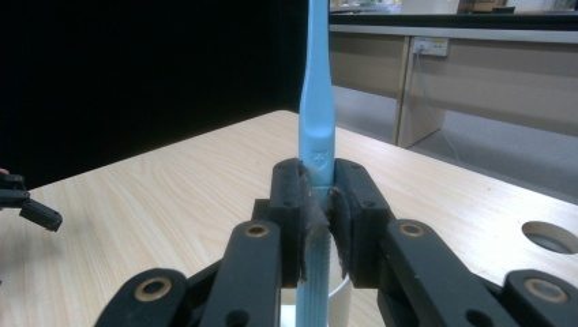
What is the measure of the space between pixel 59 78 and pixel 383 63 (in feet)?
4.155

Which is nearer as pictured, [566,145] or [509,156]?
[566,145]

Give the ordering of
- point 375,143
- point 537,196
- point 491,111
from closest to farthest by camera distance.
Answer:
1. point 537,196
2. point 375,143
3. point 491,111

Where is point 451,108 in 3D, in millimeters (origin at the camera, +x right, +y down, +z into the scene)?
(702, -237, 1267)

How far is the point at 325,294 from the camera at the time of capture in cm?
9.6

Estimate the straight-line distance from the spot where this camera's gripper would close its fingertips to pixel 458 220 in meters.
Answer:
0.291

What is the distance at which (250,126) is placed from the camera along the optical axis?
60.3cm

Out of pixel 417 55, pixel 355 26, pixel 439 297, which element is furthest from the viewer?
pixel 355 26

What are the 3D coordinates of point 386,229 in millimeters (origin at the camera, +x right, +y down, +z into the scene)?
(24, 16, 71)

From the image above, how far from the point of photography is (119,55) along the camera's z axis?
55.6 centimetres

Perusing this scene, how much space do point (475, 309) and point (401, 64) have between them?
1.453 meters

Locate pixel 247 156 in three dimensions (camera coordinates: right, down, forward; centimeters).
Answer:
(-6.8, -1.2, 49.5)

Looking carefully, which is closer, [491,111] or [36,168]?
[36,168]

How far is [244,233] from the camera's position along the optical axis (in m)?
0.068

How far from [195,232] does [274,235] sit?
29.8 centimetres

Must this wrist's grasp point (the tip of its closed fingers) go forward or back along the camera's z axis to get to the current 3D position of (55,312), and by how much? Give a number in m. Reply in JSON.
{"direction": "forward", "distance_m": 0.147}

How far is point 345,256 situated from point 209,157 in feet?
1.458

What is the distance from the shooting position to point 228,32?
0.665 meters

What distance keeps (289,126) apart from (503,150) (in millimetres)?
1234

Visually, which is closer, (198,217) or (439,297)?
(439,297)

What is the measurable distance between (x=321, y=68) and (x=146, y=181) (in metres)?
0.421

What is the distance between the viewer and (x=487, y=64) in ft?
3.659

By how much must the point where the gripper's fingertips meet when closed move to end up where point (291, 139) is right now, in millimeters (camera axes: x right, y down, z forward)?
(-4, -49, 425)

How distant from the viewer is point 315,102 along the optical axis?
9.1 cm

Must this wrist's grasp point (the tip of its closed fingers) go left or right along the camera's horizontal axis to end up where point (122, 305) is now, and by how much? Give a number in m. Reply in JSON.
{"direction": "left", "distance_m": 0.038}

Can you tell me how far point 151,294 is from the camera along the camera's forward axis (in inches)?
2.16

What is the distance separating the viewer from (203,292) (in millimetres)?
65
